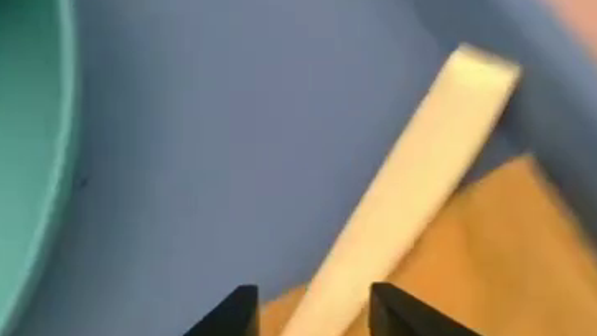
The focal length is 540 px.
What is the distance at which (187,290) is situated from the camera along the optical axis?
0.516 feet

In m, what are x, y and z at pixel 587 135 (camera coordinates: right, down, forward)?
(0.079, -0.008, 0.152)

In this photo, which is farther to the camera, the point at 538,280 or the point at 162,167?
the point at 162,167

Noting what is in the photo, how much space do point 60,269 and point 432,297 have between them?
114 millimetres

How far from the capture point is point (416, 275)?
148mm

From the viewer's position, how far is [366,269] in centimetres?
14.7

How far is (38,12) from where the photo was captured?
0.546 feet

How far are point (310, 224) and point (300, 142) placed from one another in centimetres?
2.5

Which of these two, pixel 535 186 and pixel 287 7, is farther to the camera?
pixel 287 7

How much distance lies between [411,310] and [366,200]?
0.204ft

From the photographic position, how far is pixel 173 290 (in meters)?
0.158

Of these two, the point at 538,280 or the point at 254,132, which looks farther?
the point at 254,132

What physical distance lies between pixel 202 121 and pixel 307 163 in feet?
0.119

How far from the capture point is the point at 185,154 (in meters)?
0.166

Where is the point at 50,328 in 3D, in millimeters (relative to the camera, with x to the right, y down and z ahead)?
(-78, 50, 159)

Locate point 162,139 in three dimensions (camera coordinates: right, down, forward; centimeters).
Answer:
(-4.3, -0.9, 16.8)

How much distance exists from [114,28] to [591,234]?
15.7 centimetres

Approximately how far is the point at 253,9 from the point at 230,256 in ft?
0.258

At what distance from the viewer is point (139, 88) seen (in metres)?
0.172

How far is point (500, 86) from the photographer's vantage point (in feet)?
0.498

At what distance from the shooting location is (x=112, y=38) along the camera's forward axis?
0.177 meters
